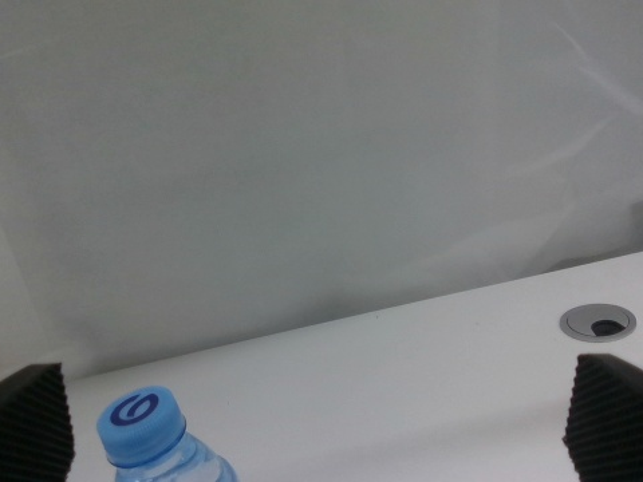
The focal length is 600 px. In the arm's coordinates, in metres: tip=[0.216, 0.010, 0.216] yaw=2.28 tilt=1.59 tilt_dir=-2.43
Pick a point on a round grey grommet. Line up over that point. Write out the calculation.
Round grey grommet: at (598, 322)
Going straight down, the gripper lands: below the image
Gap right in the image ≈ 0.189 m
Gap up in the image ≈ 0.337 m
Image right, in the arm's axes = (cos(yaw), sin(yaw)) = (cos(2.28), sin(2.28)) = (-0.651, 0.759)
Image up, in the arm's axes = (-sin(yaw), cos(yaw)) = (-0.759, -0.651)
Move = gap right · image right + gap up · image up = 0.189 · (-0.651, 0.759) + 0.337 · (-0.759, -0.651) = (-0.379, -0.076) m
New position = tip + move = (0.216, 0.010) + (-0.379, -0.076) = (-0.163, -0.066) m
Distance to move = √((-0.379)² + (-0.076)²) = 0.387 m
Already lined up (within 0.02 m)? 0.387 ≥ 0.02, so no
